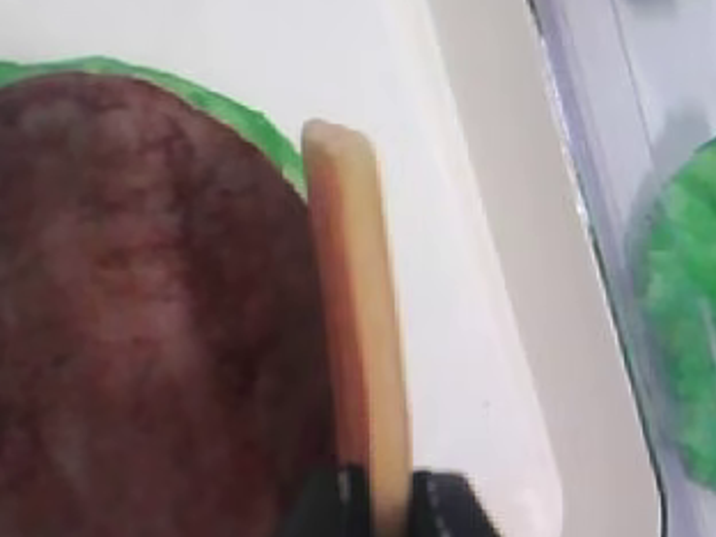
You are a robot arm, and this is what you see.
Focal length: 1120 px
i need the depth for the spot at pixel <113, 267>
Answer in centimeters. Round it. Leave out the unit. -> 18
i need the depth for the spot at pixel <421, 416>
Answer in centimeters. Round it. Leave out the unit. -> 26
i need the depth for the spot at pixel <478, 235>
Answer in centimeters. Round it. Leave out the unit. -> 27
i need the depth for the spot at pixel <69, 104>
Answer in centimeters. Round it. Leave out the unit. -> 18
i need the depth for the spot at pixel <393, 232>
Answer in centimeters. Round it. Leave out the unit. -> 25
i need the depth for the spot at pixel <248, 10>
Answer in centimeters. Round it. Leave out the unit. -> 24
